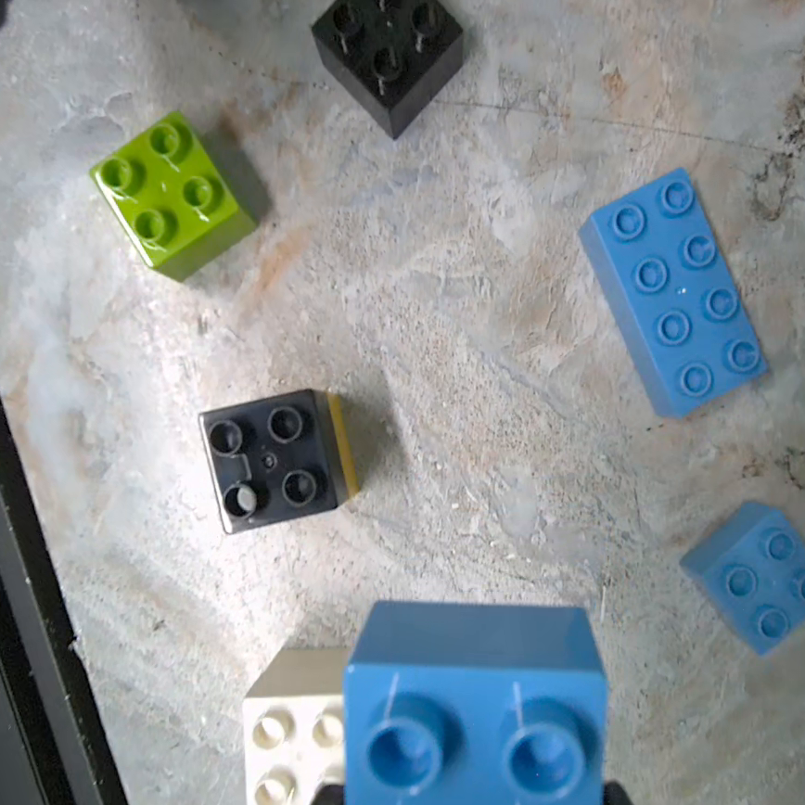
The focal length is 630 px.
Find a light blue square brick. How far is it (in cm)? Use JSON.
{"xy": [756, 568], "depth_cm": 19.6}
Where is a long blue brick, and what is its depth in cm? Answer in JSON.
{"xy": [472, 683], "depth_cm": 8.2}
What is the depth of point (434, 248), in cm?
20.1
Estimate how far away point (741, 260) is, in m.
0.21
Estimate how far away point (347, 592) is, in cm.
21.0
